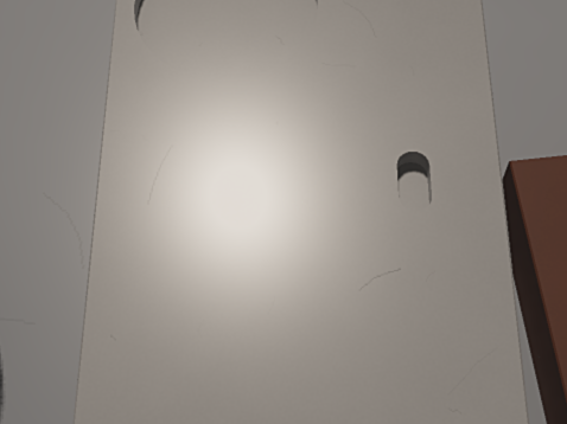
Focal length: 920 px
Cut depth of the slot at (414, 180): 0.2in
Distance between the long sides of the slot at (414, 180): 0.3in
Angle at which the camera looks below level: 62°
